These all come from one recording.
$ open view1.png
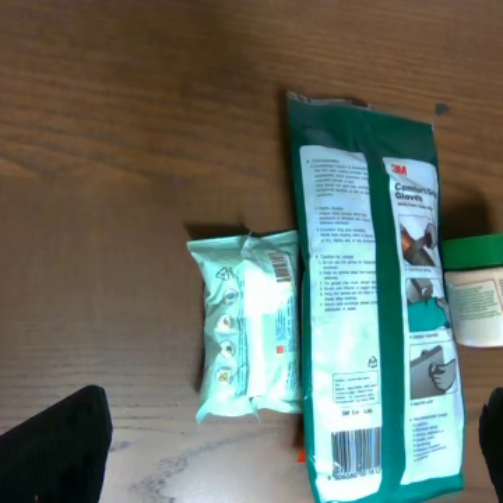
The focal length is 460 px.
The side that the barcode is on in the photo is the right.
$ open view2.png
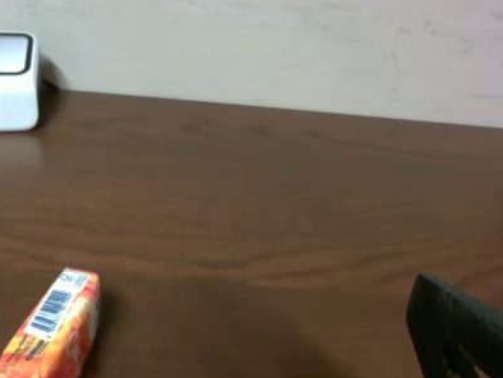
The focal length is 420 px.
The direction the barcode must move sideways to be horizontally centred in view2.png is right.
